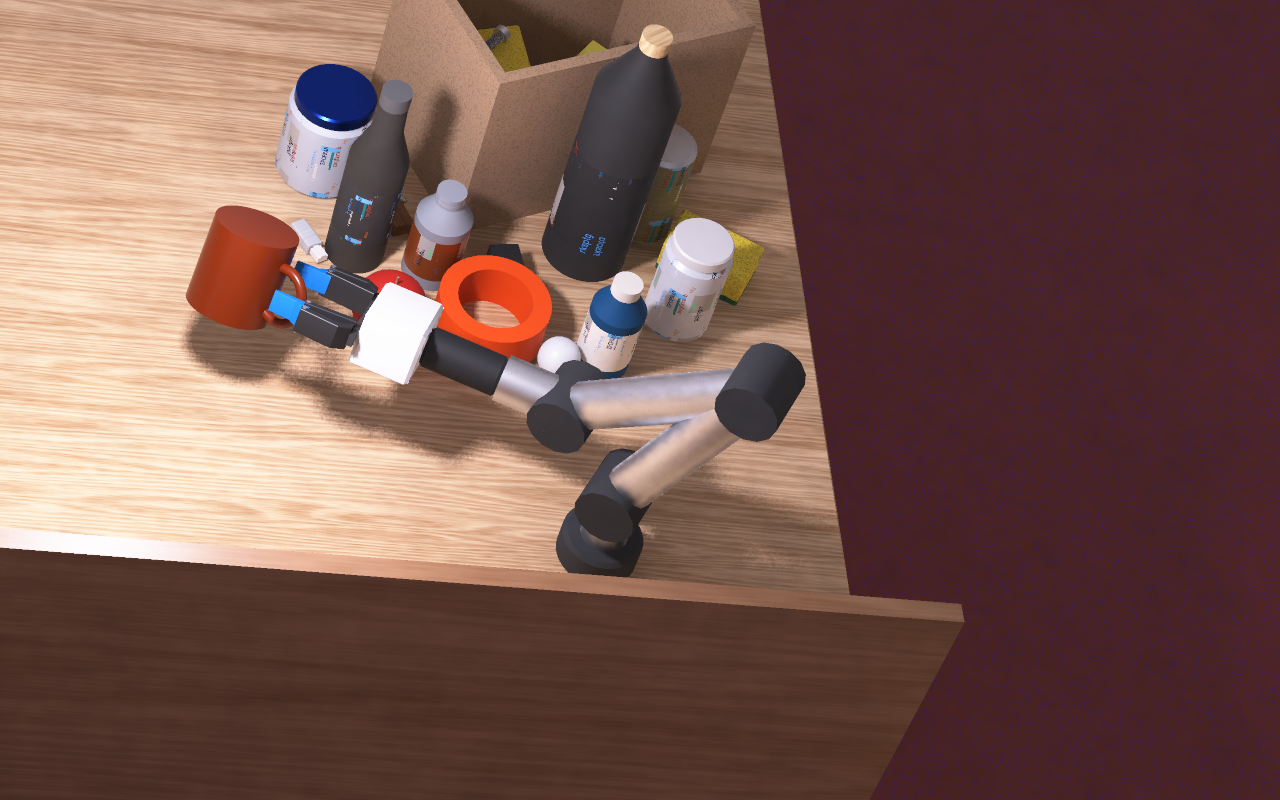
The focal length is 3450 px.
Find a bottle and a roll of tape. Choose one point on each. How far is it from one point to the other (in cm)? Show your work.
Bottle: pixel (438, 234), depth: about 338.9 cm
Roll of tape: pixel (502, 291), depth: about 344.6 cm
Difference across the image: about 8.1 cm
Depth difference = 344.6 - 338.9 = 5.7 cm
Distance = sqrt(difference across the image^2 + depth difference^2) = sqrt(8.1^2 + 5.7^2) = 9.9 cm
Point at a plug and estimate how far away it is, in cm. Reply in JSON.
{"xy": [309, 240], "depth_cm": 343.5}
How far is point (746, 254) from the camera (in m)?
3.538
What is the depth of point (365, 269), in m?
3.440
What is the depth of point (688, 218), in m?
3.550
